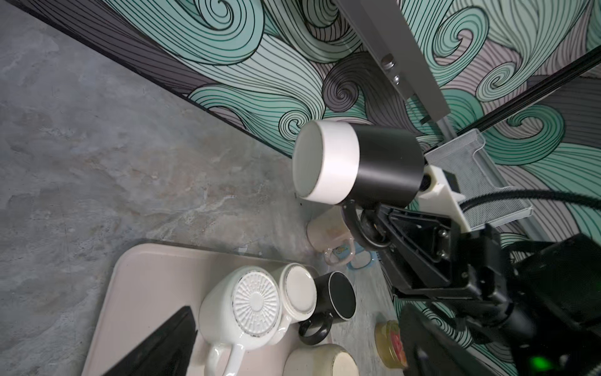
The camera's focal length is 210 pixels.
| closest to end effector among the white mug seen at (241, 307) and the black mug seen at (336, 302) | The white mug |
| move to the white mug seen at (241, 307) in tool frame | Left 0.064 m; down 0.141 m; forward 0.110 m |
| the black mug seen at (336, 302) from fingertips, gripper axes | Right 0.073 m; down 0.230 m; forward 0.184 m |
